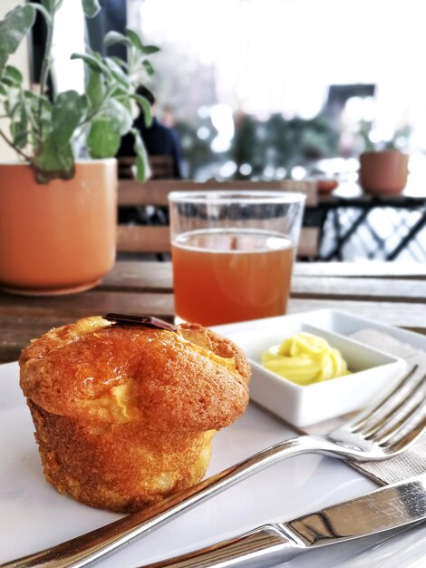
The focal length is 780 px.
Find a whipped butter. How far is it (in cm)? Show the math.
Position in the image: (304, 359)
Edge pixels: (262, 356), (346, 364)
Span in the image = √((346 - 262)² + (364 - 356)²) = 84 px
True span ≈ 3.9 cm
Distance = focal length × true span / span in the image = 780 × 3.9 / 84 = 36.2 cm
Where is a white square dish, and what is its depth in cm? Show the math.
Position in the image: (315, 394)
Edge pixels: (217, 330), (390, 385)
Span in the image = √((390 - 217)² + (385 - 330)²) = 182 px
True span ≈ 7.9 cm
Distance = focal length × true span / span in the image = 780 × 7.9 / 182 = 33.9 cm
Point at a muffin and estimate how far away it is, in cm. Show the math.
Position in the image: (130, 407)
Edge pixels: (35, 426), (247, 386)
Span in the image = √((247 - 35)² + (426 - 386)²) = 216 px
True span ≈ 8.0 cm
Distance = focal length × true span / span in the image = 780 × 8.0 / 216 = 28.9 cm
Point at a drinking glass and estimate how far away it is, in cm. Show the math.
Position in the image: (232, 252)
Edge pixels: (194, 321), (268, 190)
Span in the image = √((268 - 194)² + (321 - 190)²) = 150 px
True span ≈ 8.3 cm
Distance = focal length × true span / span in the image = 780 × 8.3 / 150 = 43.2 cm
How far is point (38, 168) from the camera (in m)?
0.43
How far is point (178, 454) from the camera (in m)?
0.29
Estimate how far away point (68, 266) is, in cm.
44.8
